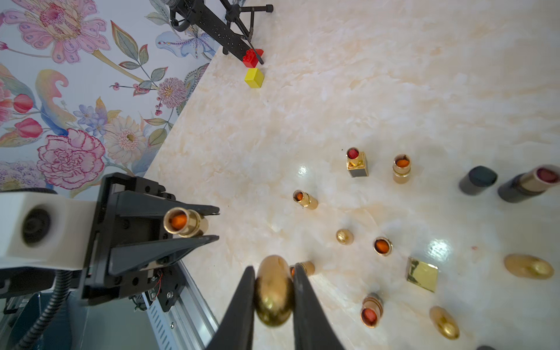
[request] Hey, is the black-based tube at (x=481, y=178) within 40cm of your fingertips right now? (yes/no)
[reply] Yes.
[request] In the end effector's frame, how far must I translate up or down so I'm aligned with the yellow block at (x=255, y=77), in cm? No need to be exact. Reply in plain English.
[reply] The TCP, moving up or down in the end effector's frame to center on the yellow block at (x=255, y=77), needs to go 6cm up.
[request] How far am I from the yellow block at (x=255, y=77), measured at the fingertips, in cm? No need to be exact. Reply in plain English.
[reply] The straight-line distance between the gripper tips and the yellow block at (x=255, y=77) is 42cm.
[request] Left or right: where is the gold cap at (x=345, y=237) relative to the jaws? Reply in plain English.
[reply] Horizontally, the gold cap at (x=345, y=237) is offset from the gripper to the right.
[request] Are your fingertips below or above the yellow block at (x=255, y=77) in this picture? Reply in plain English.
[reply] In the picture, the fingertips are below the yellow block at (x=255, y=77).
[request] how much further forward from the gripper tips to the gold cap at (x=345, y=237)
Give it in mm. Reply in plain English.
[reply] Along the gripper's pointing direction, the gold cap at (x=345, y=237) lies ahead of the fingertips by 117mm.
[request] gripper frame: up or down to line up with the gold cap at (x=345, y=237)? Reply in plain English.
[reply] In the end effector's frame, the vertical direction toward the gold cap at (x=345, y=237) is down.
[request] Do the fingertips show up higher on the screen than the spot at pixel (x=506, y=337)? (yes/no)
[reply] Yes.
